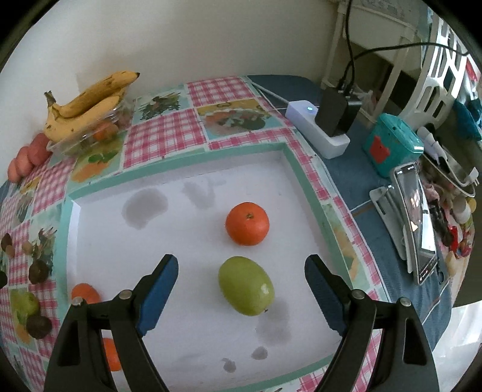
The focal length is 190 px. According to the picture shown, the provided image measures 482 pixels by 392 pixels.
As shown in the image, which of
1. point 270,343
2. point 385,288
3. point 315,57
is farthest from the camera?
point 315,57

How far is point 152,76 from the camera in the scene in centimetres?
30.1

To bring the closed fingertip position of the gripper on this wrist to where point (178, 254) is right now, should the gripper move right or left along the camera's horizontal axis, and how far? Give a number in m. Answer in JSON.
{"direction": "left", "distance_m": 0.060}

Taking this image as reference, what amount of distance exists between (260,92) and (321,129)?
0.559 feet

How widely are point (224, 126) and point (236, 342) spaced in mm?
265

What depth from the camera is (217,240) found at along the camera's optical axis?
0.578ft

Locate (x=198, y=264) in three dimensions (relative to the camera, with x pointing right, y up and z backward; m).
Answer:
(-0.039, -0.053, -0.164)

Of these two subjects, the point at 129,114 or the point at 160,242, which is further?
the point at 129,114

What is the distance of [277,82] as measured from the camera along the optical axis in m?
0.360

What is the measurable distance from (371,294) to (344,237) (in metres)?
0.076

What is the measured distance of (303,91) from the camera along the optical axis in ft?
1.145

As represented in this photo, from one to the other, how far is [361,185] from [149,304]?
274 mm

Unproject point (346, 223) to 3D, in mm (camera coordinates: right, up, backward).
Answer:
(126, -19, -193)

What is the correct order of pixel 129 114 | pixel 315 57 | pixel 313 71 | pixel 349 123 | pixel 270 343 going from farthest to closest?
pixel 313 71 > pixel 315 57 > pixel 129 114 > pixel 349 123 > pixel 270 343

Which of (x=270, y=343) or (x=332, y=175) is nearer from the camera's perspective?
(x=270, y=343)

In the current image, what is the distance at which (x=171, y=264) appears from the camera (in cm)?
10.0

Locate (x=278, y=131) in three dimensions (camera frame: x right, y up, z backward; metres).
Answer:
(0.055, 0.108, -0.246)

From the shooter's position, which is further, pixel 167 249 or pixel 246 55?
pixel 246 55

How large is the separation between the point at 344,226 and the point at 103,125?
374 millimetres

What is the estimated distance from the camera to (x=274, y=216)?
19.0 cm

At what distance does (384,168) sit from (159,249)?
12.96 inches

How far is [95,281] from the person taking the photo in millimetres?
145

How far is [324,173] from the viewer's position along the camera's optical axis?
222 millimetres

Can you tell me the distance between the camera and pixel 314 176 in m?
0.219

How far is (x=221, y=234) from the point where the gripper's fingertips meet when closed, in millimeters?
54

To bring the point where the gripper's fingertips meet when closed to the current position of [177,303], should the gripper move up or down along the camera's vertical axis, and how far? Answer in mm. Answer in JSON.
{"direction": "down", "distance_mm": 52}

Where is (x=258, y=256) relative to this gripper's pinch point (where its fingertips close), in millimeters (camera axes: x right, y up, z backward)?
(17, -9, -41)
